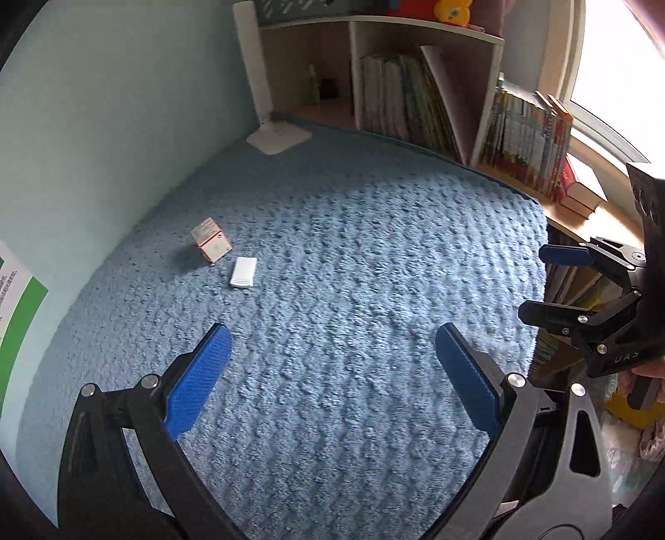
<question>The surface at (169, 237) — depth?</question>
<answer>about 15.1 inches</answer>
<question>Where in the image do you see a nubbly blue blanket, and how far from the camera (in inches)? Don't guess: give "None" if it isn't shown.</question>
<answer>(353, 312), 11.3 inches</answer>
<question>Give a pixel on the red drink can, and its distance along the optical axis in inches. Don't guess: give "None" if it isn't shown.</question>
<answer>None</answer>
